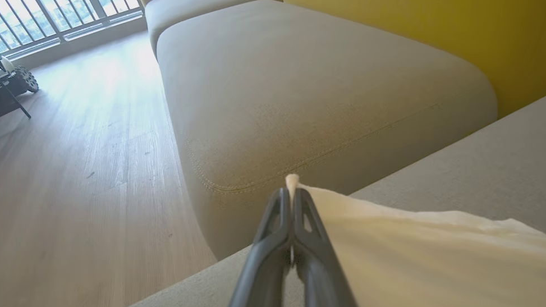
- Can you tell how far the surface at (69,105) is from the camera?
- Roughly 1716 mm.
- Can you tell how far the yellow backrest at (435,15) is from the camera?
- Roughly 554 mm.
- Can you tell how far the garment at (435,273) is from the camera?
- Roughly 180 mm.
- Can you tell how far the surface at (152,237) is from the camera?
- Roughly 802 mm.
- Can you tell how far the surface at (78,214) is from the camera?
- Roughly 949 mm.
